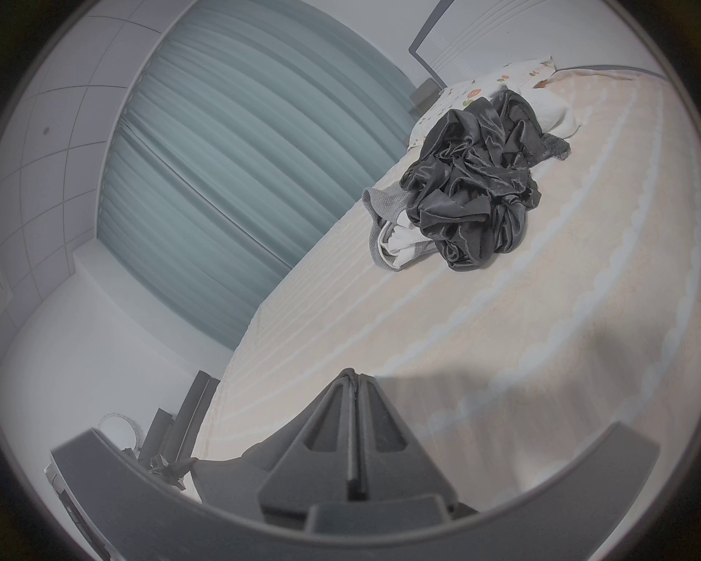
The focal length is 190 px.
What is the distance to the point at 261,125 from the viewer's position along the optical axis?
3.272 ft

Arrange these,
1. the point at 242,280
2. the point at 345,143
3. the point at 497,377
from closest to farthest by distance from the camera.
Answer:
the point at 497,377, the point at 345,143, the point at 242,280

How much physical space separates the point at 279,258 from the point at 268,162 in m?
0.76

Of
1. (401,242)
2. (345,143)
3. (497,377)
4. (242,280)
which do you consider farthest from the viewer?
(242,280)

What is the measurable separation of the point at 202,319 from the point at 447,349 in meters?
2.51

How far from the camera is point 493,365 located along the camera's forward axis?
0.12 metres

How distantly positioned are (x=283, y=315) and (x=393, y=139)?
136.4 cm

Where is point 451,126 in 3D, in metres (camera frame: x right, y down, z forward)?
(0.142, -0.218, 0.202)

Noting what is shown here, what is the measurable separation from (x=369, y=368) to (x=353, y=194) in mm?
1337

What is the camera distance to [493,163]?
0.18 meters

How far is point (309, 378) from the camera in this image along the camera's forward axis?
0.30 m

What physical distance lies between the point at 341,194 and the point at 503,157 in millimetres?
1248

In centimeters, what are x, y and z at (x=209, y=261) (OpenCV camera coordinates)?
(-131.6, -17.7, 149.9)

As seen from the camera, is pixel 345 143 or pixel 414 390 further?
pixel 345 143

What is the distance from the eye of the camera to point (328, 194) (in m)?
1.31

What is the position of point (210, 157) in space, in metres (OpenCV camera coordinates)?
(-1.046, -0.922, 1.051)

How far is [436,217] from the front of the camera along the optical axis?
165 mm

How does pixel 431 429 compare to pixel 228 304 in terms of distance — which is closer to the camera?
pixel 431 429

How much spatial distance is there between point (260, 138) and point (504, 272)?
1.54 m

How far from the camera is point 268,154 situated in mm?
1112

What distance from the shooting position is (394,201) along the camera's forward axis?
277mm

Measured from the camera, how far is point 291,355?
16.06 inches

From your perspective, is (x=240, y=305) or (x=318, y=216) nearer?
(x=318, y=216)
